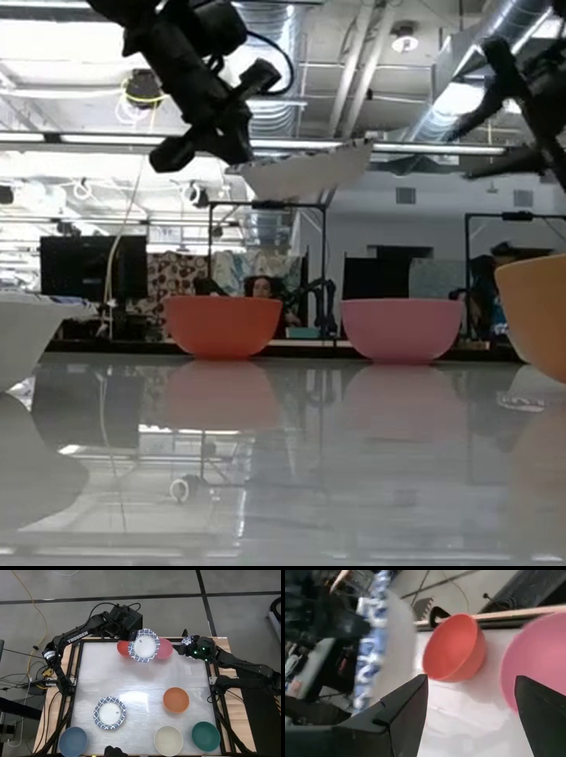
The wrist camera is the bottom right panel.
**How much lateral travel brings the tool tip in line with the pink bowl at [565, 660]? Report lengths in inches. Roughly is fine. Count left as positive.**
-6

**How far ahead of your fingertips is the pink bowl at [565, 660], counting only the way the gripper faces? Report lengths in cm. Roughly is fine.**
19

